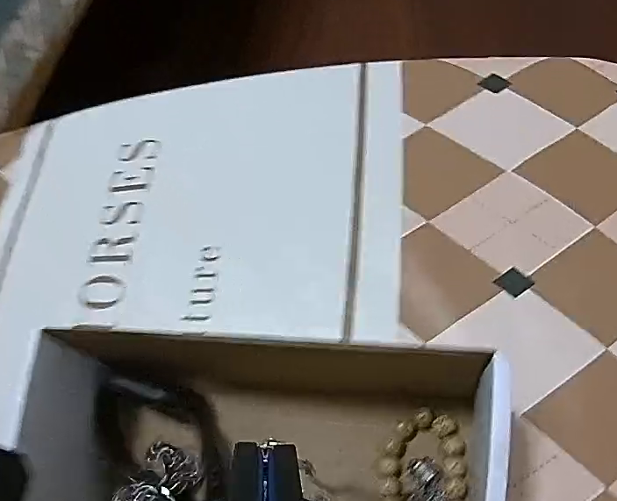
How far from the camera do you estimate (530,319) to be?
0.728 feet

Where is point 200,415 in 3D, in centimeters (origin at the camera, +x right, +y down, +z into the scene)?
(-4.5, 6.9, 21.7)

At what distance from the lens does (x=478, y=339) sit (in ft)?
0.735

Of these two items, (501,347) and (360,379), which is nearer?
(360,379)

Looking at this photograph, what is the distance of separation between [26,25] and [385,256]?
0.473m

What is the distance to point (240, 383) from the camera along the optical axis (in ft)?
0.741

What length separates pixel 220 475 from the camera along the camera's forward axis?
212 millimetres

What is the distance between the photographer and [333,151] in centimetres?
28.5

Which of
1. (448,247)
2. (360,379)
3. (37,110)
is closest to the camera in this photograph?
(360,379)

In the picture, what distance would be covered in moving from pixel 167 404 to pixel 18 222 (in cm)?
19.4

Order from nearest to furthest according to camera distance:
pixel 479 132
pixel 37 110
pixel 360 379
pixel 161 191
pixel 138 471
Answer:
1. pixel 360 379
2. pixel 138 471
3. pixel 479 132
4. pixel 161 191
5. pixel 37 110

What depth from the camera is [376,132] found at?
0.933 feet

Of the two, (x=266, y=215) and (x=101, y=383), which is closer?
(x=101, y=383)

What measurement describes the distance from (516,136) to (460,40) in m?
0.720

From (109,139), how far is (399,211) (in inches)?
7.72

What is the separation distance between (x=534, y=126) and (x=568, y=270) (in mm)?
83

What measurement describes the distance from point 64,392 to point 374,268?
149 millimetres

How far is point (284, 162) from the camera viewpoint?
0.949ft

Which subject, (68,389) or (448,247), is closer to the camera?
(68,389)

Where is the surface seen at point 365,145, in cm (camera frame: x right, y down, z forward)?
(3.0, -5.6, 28.2)

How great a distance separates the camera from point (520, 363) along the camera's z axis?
0.215 meters

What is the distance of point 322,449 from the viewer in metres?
0.216

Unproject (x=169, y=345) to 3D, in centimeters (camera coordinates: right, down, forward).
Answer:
(-5.0, 3.4, 19.0)
